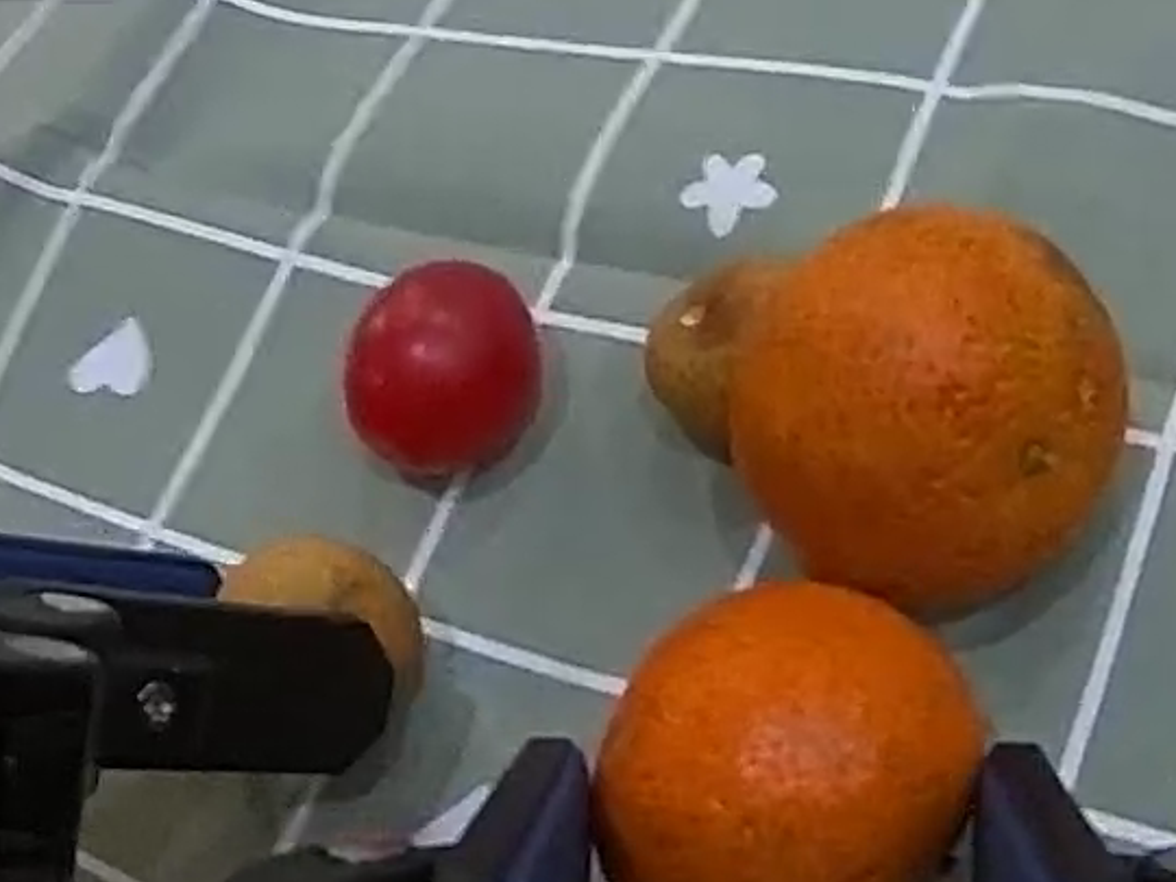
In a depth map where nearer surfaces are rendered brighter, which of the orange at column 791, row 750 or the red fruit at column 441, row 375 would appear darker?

The red fruit.

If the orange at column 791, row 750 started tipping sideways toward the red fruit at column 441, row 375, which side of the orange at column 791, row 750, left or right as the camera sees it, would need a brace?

Left.

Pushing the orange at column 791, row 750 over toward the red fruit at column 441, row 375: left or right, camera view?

Left.

